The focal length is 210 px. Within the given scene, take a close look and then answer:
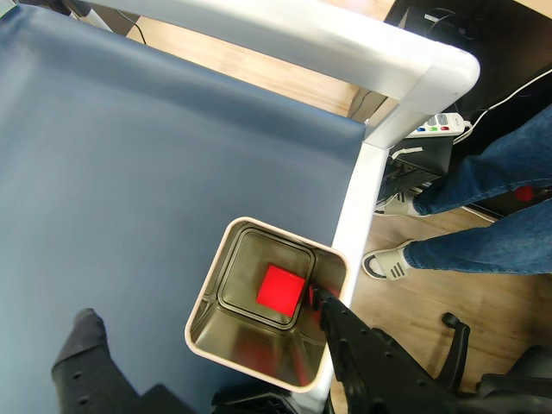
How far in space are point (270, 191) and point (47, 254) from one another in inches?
7.29

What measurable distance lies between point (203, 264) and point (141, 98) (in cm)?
14.8

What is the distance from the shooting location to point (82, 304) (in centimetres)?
16.7

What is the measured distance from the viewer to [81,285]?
0.168 m

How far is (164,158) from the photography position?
17.8 centimetres

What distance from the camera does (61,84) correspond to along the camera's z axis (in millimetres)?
172

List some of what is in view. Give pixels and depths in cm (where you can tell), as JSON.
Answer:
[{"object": "blue table", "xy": [156, 156], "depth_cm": 17.7}, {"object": "container", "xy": [259, 367]}]

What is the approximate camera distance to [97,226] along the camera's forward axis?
0.171m

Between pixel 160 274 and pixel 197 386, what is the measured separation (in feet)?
0.309

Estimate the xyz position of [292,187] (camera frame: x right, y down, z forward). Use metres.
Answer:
(0.020, -0.017, 0.186)

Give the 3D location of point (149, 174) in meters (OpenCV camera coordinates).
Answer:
(-0.100, -0.027, 0.176)

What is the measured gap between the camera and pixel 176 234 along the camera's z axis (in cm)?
17.7

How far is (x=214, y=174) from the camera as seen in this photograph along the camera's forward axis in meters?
0.181

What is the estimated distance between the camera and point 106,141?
0.174 m

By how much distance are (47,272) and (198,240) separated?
0.390 feet
